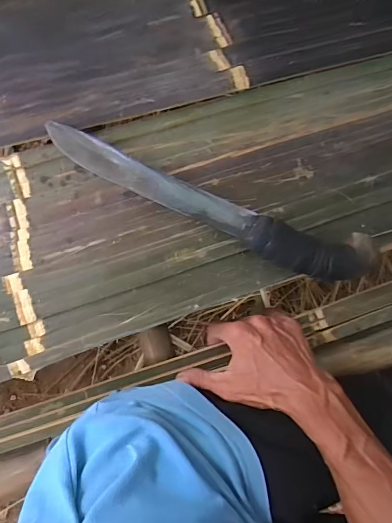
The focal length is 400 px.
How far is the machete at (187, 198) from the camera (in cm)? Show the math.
Opposite edges: (51, 141), (375, 260)
True span: about 35.9 cm
Span in pixels = sqrt((375 - 51)^2 + (260 - 141)^2) = 345 px
Depth = focal length * true span / span in pixels = 400 * 35.9 / 345 = 41.6 cm
